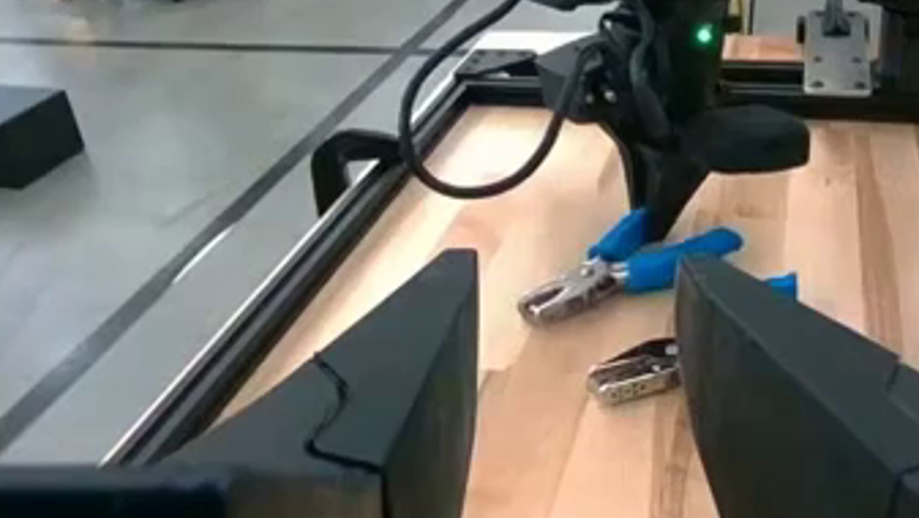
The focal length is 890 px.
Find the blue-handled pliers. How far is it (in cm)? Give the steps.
Location: (625, 271)
Opposite edges: (606, 232), (638, 289)
Apparent size = sqrt((638 - 606)**2 + (289 - 232)**2) = 65 px
Physical size ~ 4.0 cm
Depth = focal length * physical size / apparent size = 890 * 4.0 / 65 = 54.8 cm
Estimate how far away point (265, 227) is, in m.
2.280
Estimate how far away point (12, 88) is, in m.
2.835
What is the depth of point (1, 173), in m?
2.622
